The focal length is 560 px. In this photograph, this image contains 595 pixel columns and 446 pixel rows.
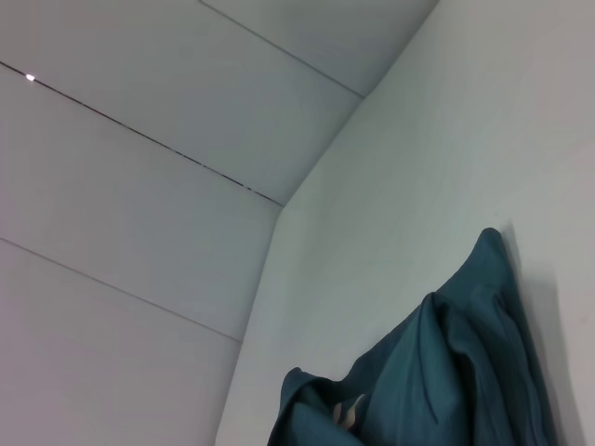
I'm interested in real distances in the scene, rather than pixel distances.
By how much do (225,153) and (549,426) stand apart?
1029 millimetres

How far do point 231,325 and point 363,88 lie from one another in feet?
1.753

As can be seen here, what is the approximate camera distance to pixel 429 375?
1.163 ft

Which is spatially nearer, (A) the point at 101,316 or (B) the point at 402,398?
(B) the point at 402,398

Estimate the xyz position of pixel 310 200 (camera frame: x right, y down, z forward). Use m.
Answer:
(0.016, -0.051, 1.130)

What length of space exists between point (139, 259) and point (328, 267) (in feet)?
1.535

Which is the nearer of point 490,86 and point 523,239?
point 523,239

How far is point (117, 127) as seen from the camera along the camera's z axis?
1.236 m

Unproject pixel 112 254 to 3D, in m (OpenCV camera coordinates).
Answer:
(-0.369, 0.056, 1.100)

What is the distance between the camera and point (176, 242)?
1175mm

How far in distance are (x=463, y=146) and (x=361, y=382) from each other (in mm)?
264

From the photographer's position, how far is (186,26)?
3.416 feet

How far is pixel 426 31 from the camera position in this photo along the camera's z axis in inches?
36.27

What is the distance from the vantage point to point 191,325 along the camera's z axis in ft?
3.598

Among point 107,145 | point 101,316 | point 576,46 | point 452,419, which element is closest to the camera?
point 452,419

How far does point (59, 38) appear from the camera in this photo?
43.58 inches

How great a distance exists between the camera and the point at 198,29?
104.2 centimetres

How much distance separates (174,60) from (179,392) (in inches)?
24.68

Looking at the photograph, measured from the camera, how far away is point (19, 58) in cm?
115.3

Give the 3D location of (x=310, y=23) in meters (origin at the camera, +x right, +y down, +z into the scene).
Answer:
(0.013, -0.355, 0.997)

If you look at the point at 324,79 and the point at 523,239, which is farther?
the point at 324,79

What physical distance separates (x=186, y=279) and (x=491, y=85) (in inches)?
29.27

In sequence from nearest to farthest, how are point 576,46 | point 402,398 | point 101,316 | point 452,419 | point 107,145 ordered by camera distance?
point 452,419 < point 402,398 < point 576,46 < point 101,316 < point 107,145
